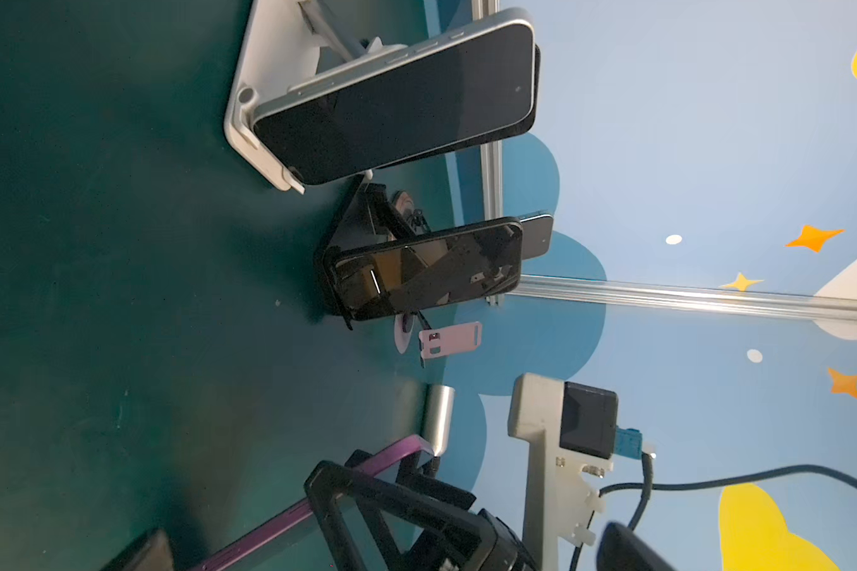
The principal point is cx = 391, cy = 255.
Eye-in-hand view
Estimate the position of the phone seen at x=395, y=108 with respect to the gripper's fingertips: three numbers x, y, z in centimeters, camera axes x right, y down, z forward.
(0.7, -14.5, 12.9)

